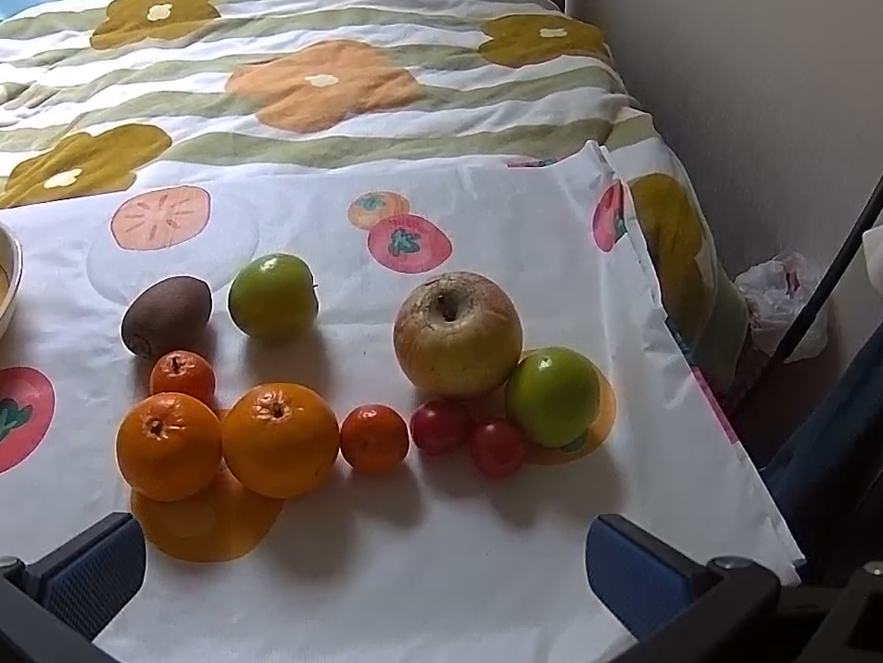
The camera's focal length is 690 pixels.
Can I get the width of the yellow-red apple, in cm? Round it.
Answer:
7 cm.
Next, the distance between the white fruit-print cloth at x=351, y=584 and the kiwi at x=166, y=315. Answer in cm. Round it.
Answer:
19 cm.
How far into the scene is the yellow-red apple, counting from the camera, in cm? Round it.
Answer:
36 cm.
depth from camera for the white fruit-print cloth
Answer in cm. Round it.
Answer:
33 cm.
